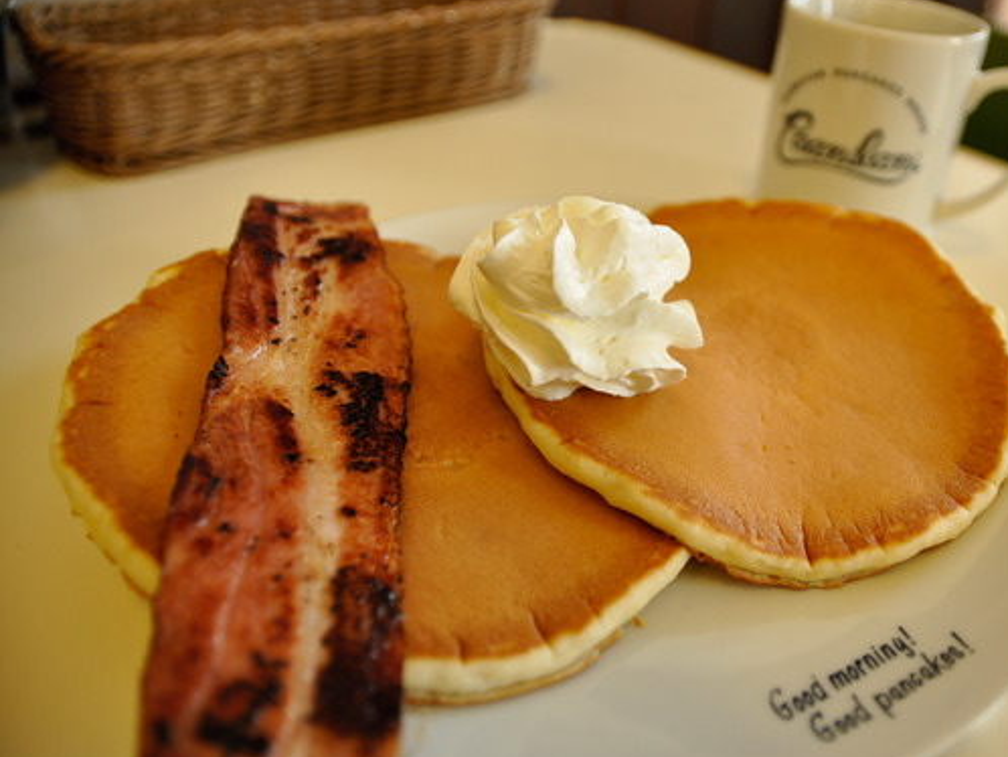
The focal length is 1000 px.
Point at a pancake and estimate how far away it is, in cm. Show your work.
Position in the image: (460, 486)
Edge pixels: (77, 359), (642, 602)
Apparent span = sqrt((642 - 77)**2 + (602 - 359)**2) = 615 px
Actual span ~ 14.3 cm
Depth = focal length * actual span / apparent span = 1000 * 14.3 / 615 = 23.3 cm
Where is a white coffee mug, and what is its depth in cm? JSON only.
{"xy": [883, 104], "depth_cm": 33.8}
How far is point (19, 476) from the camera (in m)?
0.249
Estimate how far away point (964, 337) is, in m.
0.289
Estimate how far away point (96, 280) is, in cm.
32.6
